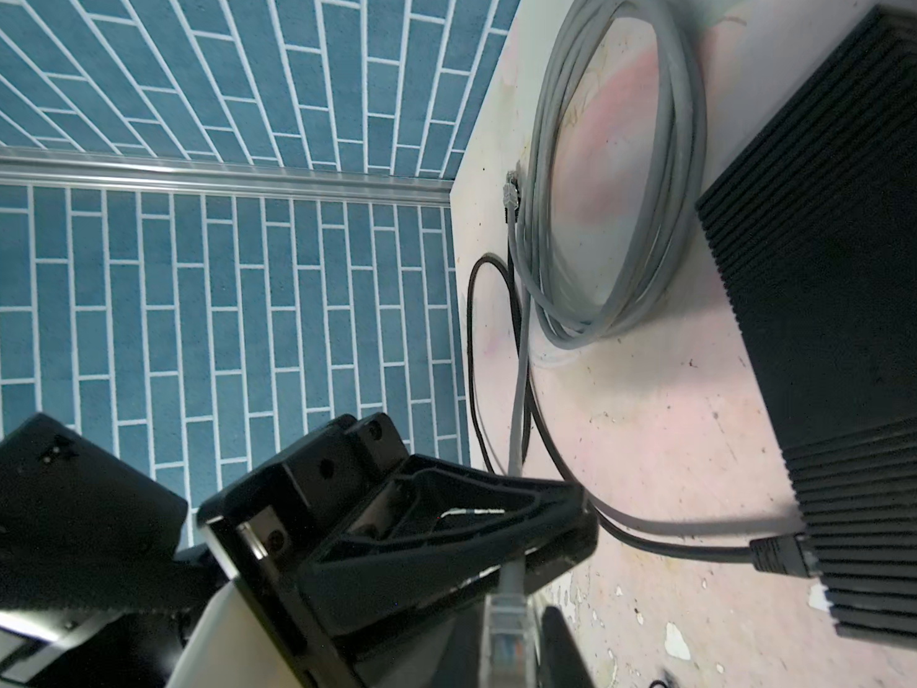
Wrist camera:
[INFO] forward distance from the fingertips along the tool axis to the switch near (899,355): 3.1 cm
[INFO] jaw tip to the coil near (609,192) distance: 24.0 cm
[INFO] pre-approach TCP alignment for the switch near (899,355): right 9.6 cm / up 4.9 cm
